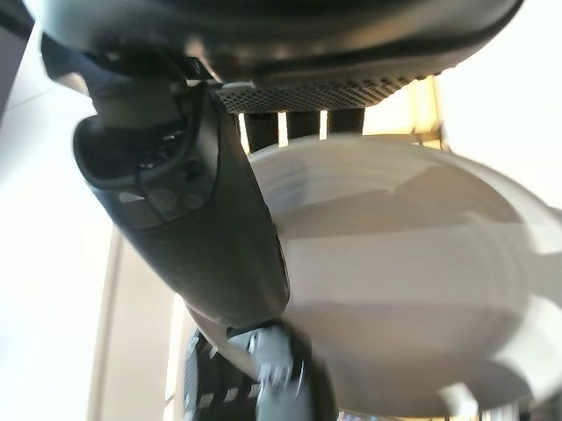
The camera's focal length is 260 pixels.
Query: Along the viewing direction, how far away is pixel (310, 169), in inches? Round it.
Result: It's about 4 in away.
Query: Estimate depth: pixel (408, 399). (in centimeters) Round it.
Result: Looks like 13 cm.
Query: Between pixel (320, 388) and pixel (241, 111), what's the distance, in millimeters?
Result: About 117 mm apart.
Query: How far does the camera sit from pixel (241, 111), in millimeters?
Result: Maybe 93 mm.
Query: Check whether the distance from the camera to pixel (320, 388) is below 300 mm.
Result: Yes
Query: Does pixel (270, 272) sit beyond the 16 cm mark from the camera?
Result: No
